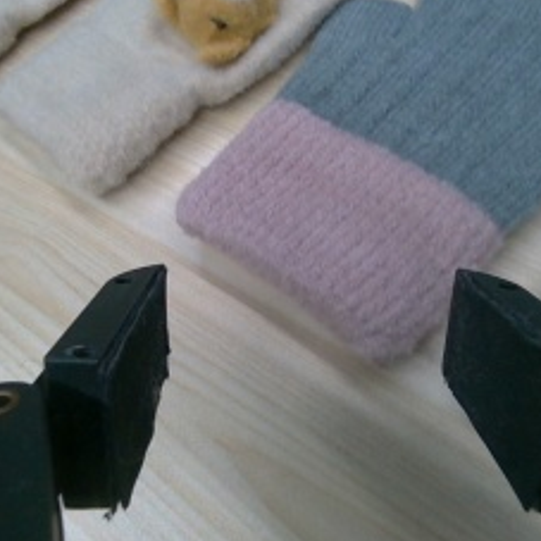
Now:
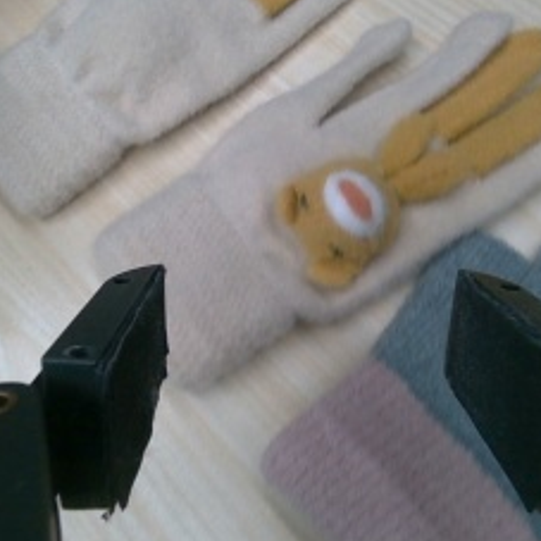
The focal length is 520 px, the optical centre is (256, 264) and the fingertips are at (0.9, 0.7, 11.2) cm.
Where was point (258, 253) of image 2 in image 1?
[149, 59]
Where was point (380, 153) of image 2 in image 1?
out of view
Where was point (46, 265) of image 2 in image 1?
out of view
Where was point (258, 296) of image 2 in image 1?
[153, 84]
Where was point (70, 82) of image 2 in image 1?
out of view
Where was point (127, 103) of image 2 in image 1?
out of view
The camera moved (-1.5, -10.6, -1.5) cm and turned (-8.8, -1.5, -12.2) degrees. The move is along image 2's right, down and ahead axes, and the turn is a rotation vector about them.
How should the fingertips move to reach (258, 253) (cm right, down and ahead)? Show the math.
In image 1: (149, 59)
Lens distortion: small
With the camera's turn undone = (149, 59) rotated by (8.8, 1.5, 12.2) degrees = (213, -57)
Shift in y = -57 - 253 = -310 px
Pixels from centre = -57 - 264 = -321 px
Depth = (focal length * move down - pixels from centre * move ahead) / shift = (520 * (-10.6) - (-321) * (-1.5)) / (-310) = (-5512 - 481.5) / (-310) = -5993.5 / (-310) = 19.3 cm
Right of the camera = (x - centre x) * depth / focal length = (258 - 256) * 19.3 / 520 = 0.1 cm
Down from the camera = (y - centre y) * depth / focal length = (253 - 264) * 19.3 / 520 = -0.4 cm
From the fingertips = (right, down, depth) - fingertips = (0.1, -0.4, 19.3) - (0.9, 0.7, 11.2) = (-0.8, -1.1, 8.1) cm
Would closing now pinch that exact spot? no
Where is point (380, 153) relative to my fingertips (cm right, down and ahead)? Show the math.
In image 1: out of view, so can't triangulate
Depth ~ 19.8 cm
Right of the camera = (x - centre x) * depth / focal length = (380 - 256) * 19.8 / 520 = 4.7 cm
Down from the camera = (y - centre y) * depth / focal length = (153 - 264) * 19.8 / 520 = -4.2 cm
From the fingertips = (right, down, depth) - fingertips = (4.7, -4.2, 19.8) - (0.9, 0.7, 11.2) = (3.8, -4.9, 8.6) cm
Would closing now pinch that exact spot? no
